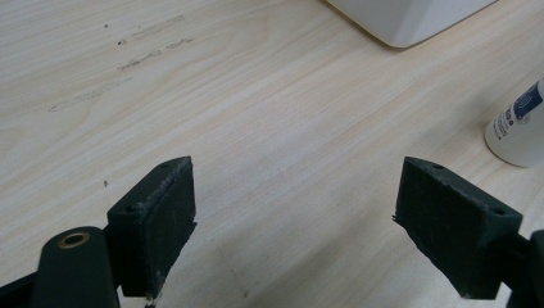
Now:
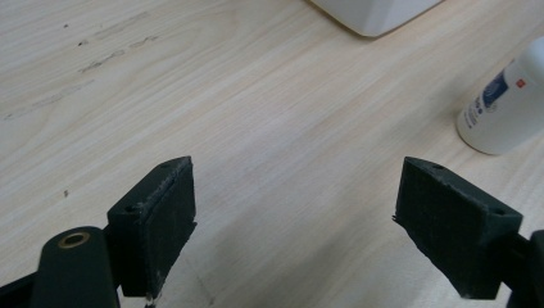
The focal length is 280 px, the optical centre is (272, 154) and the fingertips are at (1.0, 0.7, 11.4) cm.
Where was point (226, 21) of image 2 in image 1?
[258, 27]
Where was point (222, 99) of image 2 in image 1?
[255, 101]
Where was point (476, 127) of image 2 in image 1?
[506, 139]
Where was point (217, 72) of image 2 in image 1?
[250, 75]
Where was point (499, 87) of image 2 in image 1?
[532, 100]
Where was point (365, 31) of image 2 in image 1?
[394, 42]
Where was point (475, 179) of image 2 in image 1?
[502, 189]
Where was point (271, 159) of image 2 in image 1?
[303, 160]
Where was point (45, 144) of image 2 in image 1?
[86, 135]
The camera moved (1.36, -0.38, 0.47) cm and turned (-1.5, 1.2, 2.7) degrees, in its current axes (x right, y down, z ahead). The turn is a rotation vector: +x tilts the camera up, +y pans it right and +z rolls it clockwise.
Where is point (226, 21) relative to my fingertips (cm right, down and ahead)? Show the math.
Match in image 1: (258, 27)
Lens distortion: small
With the camera's turn undone = (258, 27) rotated by (1.5, -1.2, -2.7) degrees = (246, 19)
Disparity in x = 246 − 226 = 20 px
Pixels from centre = 246 − 272 = -26 px
Depth = (focal length × move right − pixels from centre × move ahead) ÷ disparity = (280 × 1.36 − (-26) × 0.47) ÷ 20 = (380.8 − (-12.22)) ÷ 20 = 393.02 ÷ 20 = 19.7 cm
Right of the camera = (x − centre x) × depth ÷ focal length = (226 − 272) × 19.7 ÷ 280 = -3.2 cm
Down from the camera = (y − centre y) × depth ÷ focal length = (21 − 154) × 19.7 ÷ 280 = -9.4 cm
From the fingertips = (right, down, depth) − fingertips = (-3.2, -9.4, 19.7) − (1.0, 0.7, 11.4) = (-4.2, -10.1, 8.3) cm
Between the fingers? no
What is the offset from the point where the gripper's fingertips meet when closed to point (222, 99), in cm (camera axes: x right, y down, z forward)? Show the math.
Match in image 1: (255, 101)
Lens distortion: small
With the camera's turn undone = (255, 101) rotated by (1.5, -1.2, -2.7) degrees = (246, 94)
Disparity in x = 246 − 222 = 24 px
Pixels from centre = 246 − 272 = -26 px
Depth = (focal length × move right − pixels from centre × move ahead) ÷ disparity = (280 × 1.36 − (-26) × 0.47) ÷ 24 = (380.8 − (-12.22)) ÷ 24 = 393.02 ÷ 24 = 16.4 cm
Right of the camera = (x − centre x) × depth ÷ focal length = (222 − 272) × 16.4 ÷ 280 = -2.9 cm
Down from the camera = (y − centre y) × depth ÷ focal length = (99 − 154) × 16.4 ÷ 280 = -3.2 cm
From the fingertips = (right, down, depth) − fingertips = (-2.9, -3.2, 16.4) − (1.0, 0.7, 11.4) = (-3.9, -3.9, 5.0) cm
Between the fingers? no
